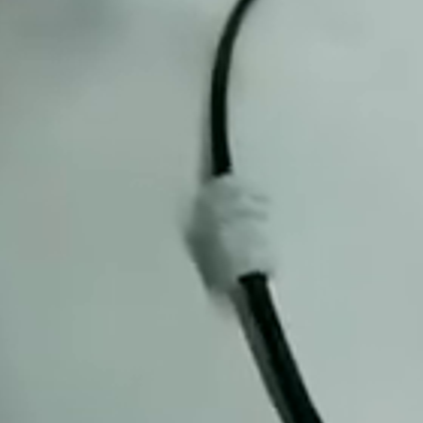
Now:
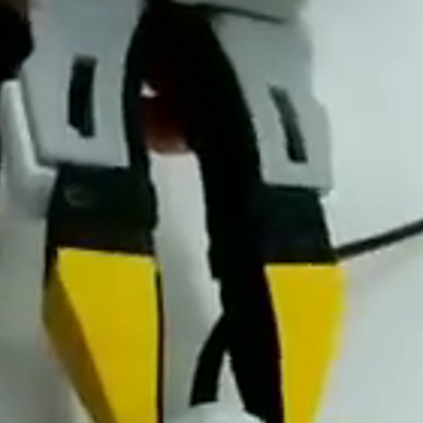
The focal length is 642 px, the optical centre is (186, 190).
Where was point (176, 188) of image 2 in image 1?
out of view
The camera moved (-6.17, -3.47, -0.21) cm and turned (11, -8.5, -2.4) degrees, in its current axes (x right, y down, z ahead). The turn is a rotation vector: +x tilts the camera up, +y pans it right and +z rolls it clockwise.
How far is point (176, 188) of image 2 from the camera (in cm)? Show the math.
In image 1: out of view, so can't triangulate
Depth by eye ≈ 33.5 cm
